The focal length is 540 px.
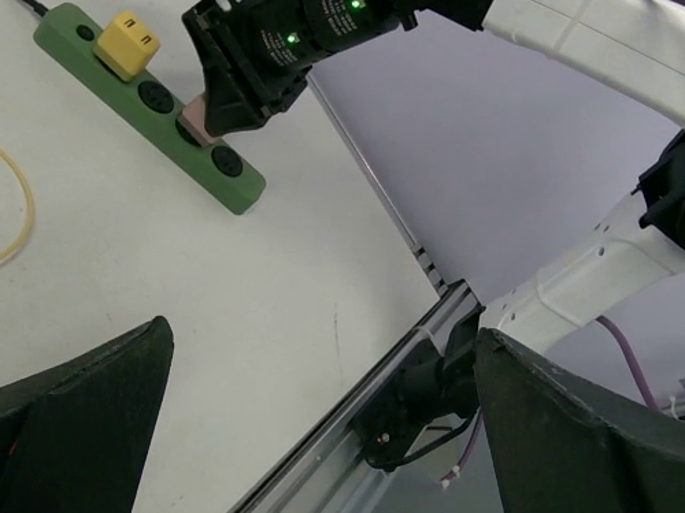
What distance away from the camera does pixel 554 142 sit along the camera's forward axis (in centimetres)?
72.4

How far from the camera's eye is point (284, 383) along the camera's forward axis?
1.678 ft

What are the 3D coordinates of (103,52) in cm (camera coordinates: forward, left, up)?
(47.6, 21.1, 18.0)

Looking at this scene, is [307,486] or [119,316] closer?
[119,316]

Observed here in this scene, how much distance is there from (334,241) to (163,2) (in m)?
0.35

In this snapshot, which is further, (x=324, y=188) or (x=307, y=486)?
(x=324, y=188)

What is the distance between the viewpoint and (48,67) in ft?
1.58

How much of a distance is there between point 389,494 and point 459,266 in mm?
411

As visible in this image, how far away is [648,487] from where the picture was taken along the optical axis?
64 mm

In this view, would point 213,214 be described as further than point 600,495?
Yes

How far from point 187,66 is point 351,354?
380 mm

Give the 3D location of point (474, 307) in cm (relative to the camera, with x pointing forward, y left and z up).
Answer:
(85.0, -21.0, -8.1)

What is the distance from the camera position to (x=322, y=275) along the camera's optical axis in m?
0.62

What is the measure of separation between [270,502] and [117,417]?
37.3cm

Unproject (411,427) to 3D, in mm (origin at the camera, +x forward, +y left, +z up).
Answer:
(590, -77, -190)

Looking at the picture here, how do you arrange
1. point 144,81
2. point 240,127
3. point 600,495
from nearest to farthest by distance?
point 600,495 → point 240,127 → point 144,81

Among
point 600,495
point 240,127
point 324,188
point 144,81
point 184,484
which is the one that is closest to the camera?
point 600,495

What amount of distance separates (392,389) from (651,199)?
1.063 feet

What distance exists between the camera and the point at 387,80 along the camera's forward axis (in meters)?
0.82

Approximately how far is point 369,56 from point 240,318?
0.49 m

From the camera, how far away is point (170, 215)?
0.51 m

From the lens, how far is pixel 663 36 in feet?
1.04

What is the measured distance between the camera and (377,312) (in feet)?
2.19
